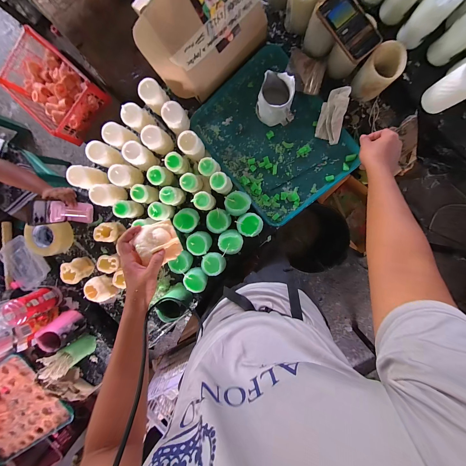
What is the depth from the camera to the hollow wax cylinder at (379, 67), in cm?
55.1
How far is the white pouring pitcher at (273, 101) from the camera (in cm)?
58.2
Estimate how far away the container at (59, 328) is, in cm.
71.9
